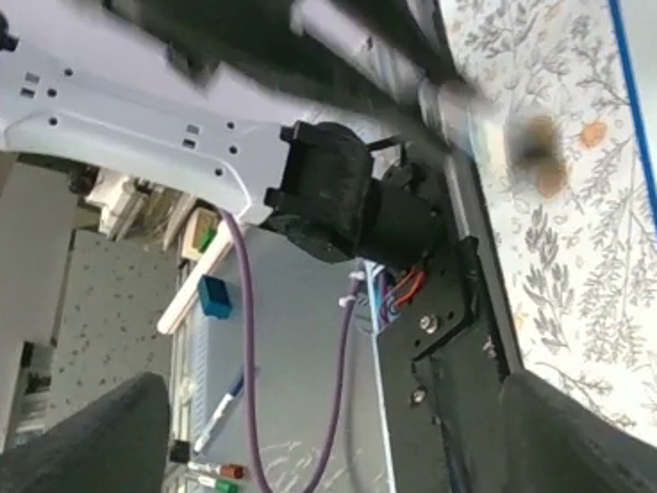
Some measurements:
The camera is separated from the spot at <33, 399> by 91.9 in.
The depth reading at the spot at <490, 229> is 23.3 in.
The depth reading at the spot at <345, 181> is 21.8 in.
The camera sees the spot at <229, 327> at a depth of 36.8 in.
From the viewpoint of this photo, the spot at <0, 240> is 98.8 in away.
